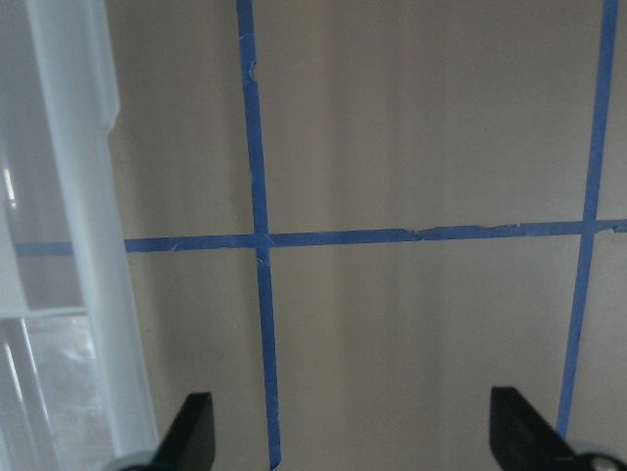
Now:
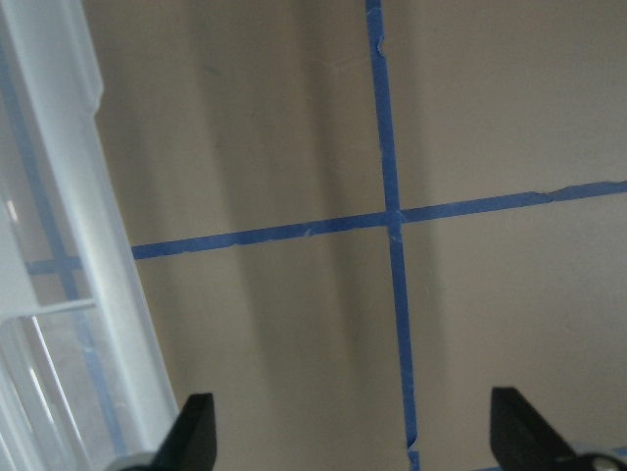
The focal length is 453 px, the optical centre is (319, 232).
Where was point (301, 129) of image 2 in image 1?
[170, 144]
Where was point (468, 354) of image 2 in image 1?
[334, 383]
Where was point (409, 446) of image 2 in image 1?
[272, 469]
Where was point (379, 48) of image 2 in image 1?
[250, 73]
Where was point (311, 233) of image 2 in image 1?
[177, 248]
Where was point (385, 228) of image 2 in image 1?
[253, 250]
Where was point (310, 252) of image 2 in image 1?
[176, 267]
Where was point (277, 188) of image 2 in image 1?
[144, 201]
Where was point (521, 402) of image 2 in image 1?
on the gripper
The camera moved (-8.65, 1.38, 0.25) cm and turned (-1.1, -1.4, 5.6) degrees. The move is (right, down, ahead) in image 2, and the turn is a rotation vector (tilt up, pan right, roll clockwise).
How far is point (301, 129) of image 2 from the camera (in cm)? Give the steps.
Same point in image 1: (170, 144)
Lens distortion: small
With the camera's turn undone = (170, 144) rotated by (1.1, 1.4, -5.6) degrees = (173, 150)
Shift in x = 173 - 301 = -128 px
Pixels from centre = 173 - 319 = -146 px
Depth = (focal length · move right - pixels from centre · move ahead) / shift = (453 · (-8.65) - (-146) · 0.25) / (-128) = (-3918.45 - (-36.5)) / (-128) = -3881.95 / (-128) = 30.3 cm
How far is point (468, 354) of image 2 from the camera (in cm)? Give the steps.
Same point in image 1: (334, 383)
Lens distortion: small
With the camera's turn undone = (334, 383) rotated by (1.1, 1.4, -5.6) degrees = (359, 371)
Shift in x = 359 - 468 = -109 px
Pixels from centre = 359 - 319 = 40 px
Depth = (focal length · move right - pixels from centre · move ahead) / shift = (453 · (-8.65) - 40 · 0.25) / (-109) = (-3918.45 - 10) / (-109) = -3928.45 / (-109) = 36.0 cm
